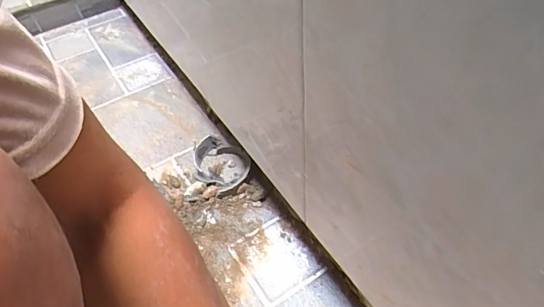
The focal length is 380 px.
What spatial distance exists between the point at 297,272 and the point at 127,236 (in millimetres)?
292

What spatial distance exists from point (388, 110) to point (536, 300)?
0.114 metres

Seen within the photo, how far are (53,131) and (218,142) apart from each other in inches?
17.50

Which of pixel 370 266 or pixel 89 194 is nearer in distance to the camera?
pixel 89 194

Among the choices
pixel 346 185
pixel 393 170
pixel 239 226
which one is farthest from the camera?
pixel 239 226

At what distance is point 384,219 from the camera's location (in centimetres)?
27.2

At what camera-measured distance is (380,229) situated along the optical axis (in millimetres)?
282

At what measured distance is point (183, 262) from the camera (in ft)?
0.866

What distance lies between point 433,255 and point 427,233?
1.4 centimetres

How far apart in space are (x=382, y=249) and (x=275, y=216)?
0.872 feet

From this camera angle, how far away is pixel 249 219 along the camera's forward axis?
1.780 ft

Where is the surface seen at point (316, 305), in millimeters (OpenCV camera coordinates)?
(54, 185, 461)

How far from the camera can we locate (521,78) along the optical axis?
0.139 meters

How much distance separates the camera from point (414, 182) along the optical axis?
218 mm

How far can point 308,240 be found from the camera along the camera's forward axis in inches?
20.13

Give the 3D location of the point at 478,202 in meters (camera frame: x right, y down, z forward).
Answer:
(0.097, 0.023, 0.178)

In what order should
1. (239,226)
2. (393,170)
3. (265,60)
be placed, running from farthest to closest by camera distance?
1. (265,60)
2. (239,226)
3. (393,170)

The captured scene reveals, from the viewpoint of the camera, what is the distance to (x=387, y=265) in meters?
0.295

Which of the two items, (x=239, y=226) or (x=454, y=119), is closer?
(x=454, y=119)

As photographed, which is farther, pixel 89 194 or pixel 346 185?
pixel 346 185

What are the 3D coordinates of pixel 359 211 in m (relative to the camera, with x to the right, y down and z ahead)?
(0.069, 0.046, 0.298)

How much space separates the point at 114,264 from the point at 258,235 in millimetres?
289

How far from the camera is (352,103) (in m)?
0.232
